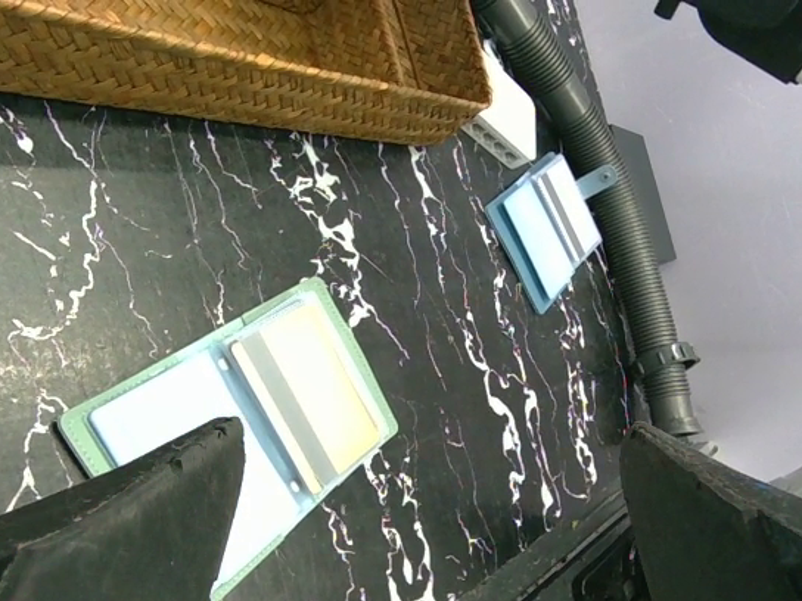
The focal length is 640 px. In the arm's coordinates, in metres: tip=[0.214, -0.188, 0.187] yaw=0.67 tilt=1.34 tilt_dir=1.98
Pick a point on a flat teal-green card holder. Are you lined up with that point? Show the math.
Flat teal-green card holder: at (78, 433)
Going straight down, the gripper lands at: (106, 498)
Offset right in the picture ~ -0.017 m
Offset up in the picture ~ 0.024 m
Picture right, in the arm's axes = (cos(yaw), sin(yaw)) = (cos(0.67), sin(0.67)) = (0.784, 0.621)
Picture up, in the arm's axes = (-sin(yaw), cos(yaw)) = (-0.621, 0.784)
Move = offset right * picture right + offset up * picture up = -0.017 * (0.784, 0.621) + 0.024 * (-0.621, 0.784) = (-0.028, 0.008) m
Goal = tip + move = (0.214, -0.188) + (-0.028, 0.008) = (0.186, -0.180) m
Length of the move = sqrt((-0.028)**2 + 0.008**2) = 0.029 m
Lined up (within 0.02 m)? 0.029 >= 0.02, so no
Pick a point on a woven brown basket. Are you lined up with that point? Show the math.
Woven brown basket: at (195, 61)
Going straight down, the gripper lands at: (106, 498)
Offset right in the picture ~ -0.018 m (as if seen from straight overhead; perspective puts the point's pixel right of the landing spot)
Offset up in the picture ~ 0.180 m
Picture right, in the arm's axes = (cos(yaw), sin(yaw)) = (cos(0.67), sin(0.67)) = (0.784, 0.621)
Picture up, in the arm's axes = (-sin(yaw), cos(yaw)) = (-0.621, 0.784)
Move = offset right * picture right + offset up * picture up = -0.018 * (0.784, 0.621) + 0.180 * (-0.621, 0.784) = (-0.126, 0.130) m
Goal = tip + move = (0.214, -0.188) + (-0.126, 0.130) = (0.088, -0.058) m
Length of the move = sqrt((-0.126)**2 + 0.130**2) = 0.181 m
Lined up (within 0.02 m)? 0.181 >= 0.02, so no
